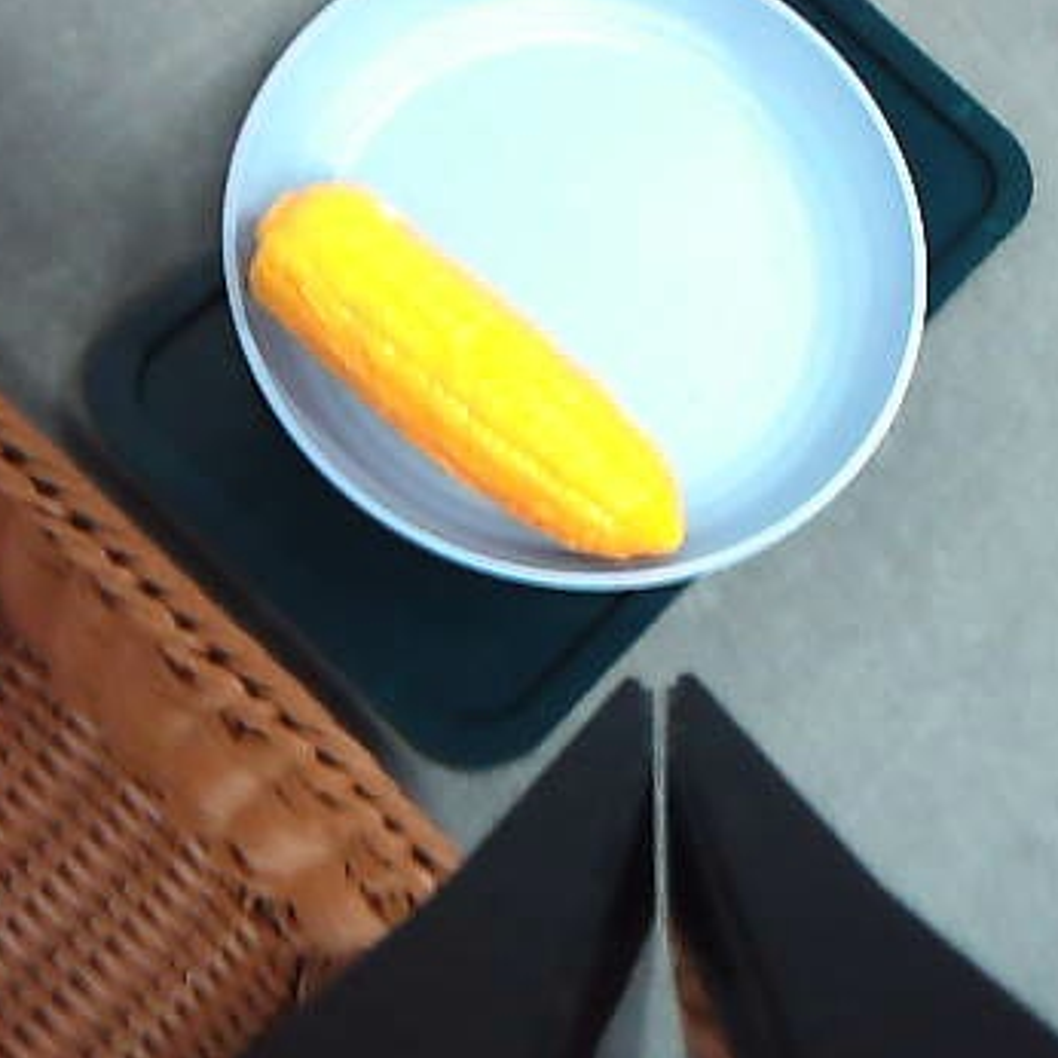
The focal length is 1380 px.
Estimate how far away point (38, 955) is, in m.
0.333
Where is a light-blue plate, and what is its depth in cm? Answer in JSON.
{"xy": [671, 139], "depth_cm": 43.9}
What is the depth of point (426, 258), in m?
0.374
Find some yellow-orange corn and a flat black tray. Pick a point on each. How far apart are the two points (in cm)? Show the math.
Yellow-orange corn: pixel (463, 371), depth ~ 36.1 cm
Flat black tray: pixel (429, 658), depth ~ 37.6 cm
Offset in the image plane ~ 7.9 cm
Depth offset = 37.6 - 36.1 = 1.5 cm
Total distance = sqrt(offset in the image plane**2 + depth offset**2) = sqrt(7.9**2 + 1.5**2) = 8.0 cm
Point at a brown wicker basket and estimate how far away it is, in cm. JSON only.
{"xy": [1, 808], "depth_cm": 34.1}
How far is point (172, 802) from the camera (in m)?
0.347
